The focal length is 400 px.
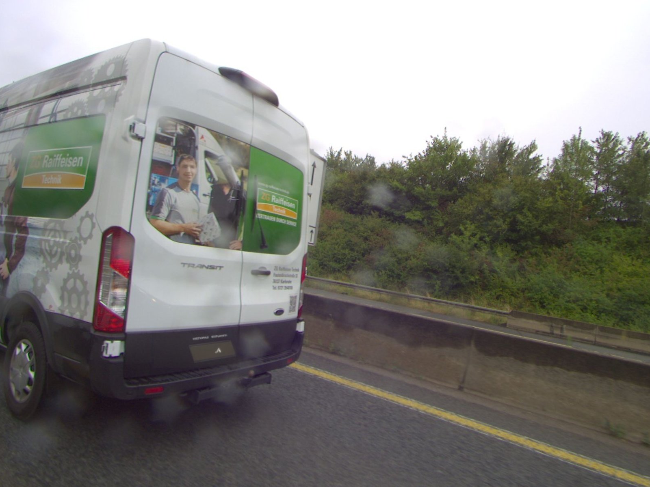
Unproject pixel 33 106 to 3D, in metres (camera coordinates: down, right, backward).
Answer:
(-1.07, -2.36, -3.44)

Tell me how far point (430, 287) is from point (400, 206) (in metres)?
11.4

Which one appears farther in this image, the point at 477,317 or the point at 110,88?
the point at 477,317

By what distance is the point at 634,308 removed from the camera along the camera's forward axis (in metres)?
21.4

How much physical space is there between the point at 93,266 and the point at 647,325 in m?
26.2

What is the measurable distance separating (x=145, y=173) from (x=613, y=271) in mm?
29389

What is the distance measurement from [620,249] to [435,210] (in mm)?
13477

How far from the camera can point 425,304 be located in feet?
79.0

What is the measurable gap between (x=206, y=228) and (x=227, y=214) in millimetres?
181

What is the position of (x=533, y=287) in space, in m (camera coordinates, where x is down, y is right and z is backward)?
(2.81, 13.80, -25.68)

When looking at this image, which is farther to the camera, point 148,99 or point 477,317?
point 477,317

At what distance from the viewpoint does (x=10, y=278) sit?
3254mm

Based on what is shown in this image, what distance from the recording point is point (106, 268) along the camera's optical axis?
2.51m

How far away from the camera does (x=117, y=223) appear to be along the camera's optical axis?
8.19 feet

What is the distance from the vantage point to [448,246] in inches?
1120

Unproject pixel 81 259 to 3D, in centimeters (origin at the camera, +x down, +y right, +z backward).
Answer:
(10, -156, -268)

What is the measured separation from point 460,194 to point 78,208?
34299 mm

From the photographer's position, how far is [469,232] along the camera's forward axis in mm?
27884

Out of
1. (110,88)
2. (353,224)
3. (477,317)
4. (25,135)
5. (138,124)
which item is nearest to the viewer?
(138,124)

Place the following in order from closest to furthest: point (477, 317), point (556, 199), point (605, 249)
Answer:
point (477, 317) → point (605, 249) → point (556, 199)

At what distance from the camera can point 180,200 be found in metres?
2.70

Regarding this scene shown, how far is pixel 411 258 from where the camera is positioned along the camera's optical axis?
3101 cm

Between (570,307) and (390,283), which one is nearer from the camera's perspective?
(570,307)
